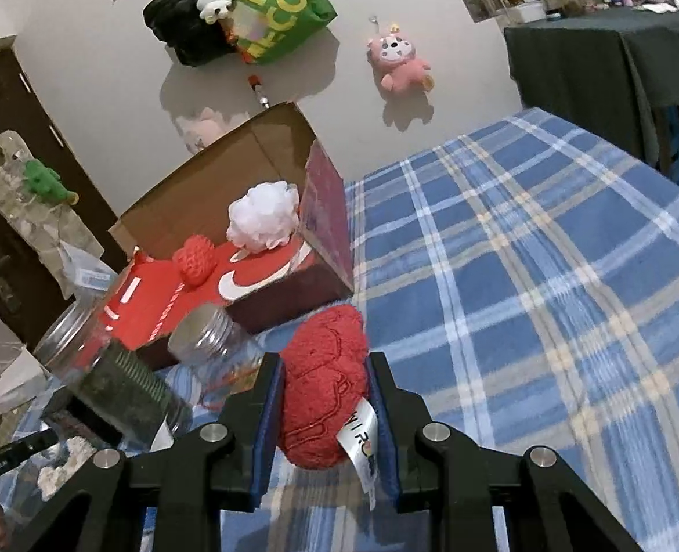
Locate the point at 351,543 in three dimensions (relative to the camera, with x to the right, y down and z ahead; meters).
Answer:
(0.007, 0.118, 0.125)

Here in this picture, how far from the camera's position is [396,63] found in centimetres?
100.7

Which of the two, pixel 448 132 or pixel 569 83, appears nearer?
pixel 569 83

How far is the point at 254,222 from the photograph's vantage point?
0.397 m

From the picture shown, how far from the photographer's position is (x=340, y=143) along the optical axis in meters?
1.280

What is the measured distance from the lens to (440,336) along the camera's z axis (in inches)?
7.80

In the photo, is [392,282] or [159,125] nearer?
[392,282]

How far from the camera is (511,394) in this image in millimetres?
147

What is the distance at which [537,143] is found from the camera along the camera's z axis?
11.69 inches

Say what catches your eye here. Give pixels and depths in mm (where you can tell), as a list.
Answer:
- red knitted soft toy (322, 396): 106 mm
- dark cluttered table (644, 53)
- small glass jar (215, 343)

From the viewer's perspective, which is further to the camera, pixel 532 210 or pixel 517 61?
pixel 517 61

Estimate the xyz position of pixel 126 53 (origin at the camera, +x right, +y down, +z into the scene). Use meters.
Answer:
(-0.845, -0.899, 1.046)

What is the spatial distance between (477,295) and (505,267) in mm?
28

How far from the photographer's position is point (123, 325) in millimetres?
432

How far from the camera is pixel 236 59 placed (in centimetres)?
109.3

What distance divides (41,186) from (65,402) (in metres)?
1.281

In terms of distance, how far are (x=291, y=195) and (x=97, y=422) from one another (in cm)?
32.6

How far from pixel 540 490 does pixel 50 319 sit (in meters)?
1.459
